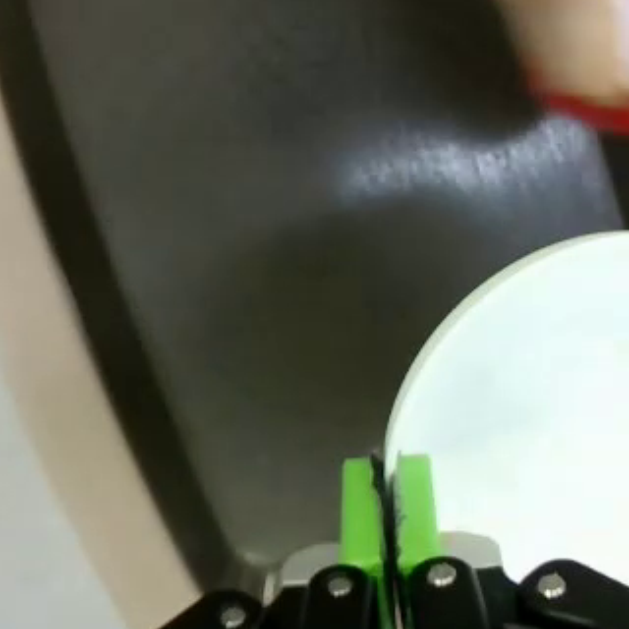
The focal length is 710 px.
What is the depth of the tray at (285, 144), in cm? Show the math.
True size ~ 23.7 cm
Edges: (69, 283), (501, 34)
Apparent size = sqrt((501 - 69)**2 + (283 - 34)**2) = 499 px
Depth = focal length * true size / apparent size = 710 * 23.7 / 499 = 33.7 cm
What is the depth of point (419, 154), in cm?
33.4
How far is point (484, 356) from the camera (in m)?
0.15
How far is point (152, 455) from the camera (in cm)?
32.8
